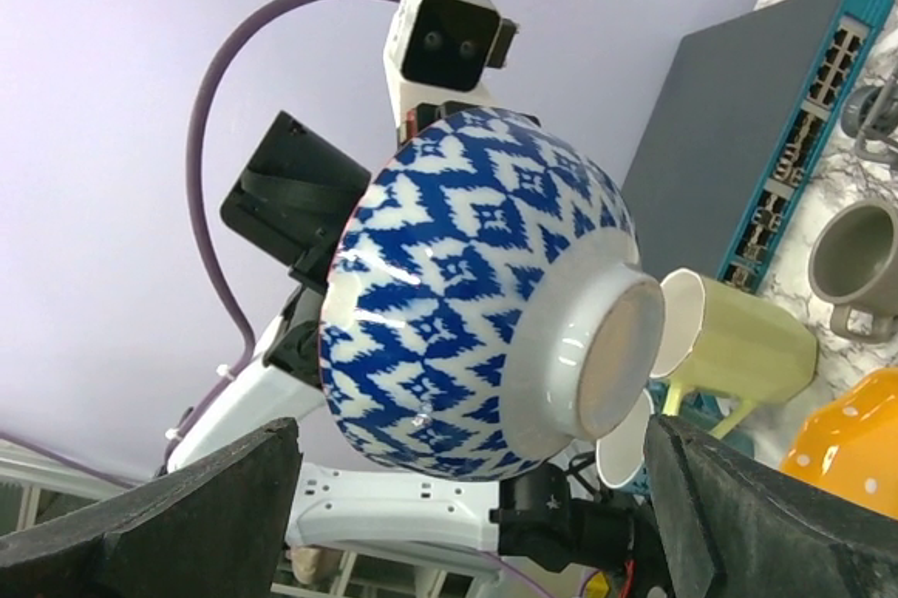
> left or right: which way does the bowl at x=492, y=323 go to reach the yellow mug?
right
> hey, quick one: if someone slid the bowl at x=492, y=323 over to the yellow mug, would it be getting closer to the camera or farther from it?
farther
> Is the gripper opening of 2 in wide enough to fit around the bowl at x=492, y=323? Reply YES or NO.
NO
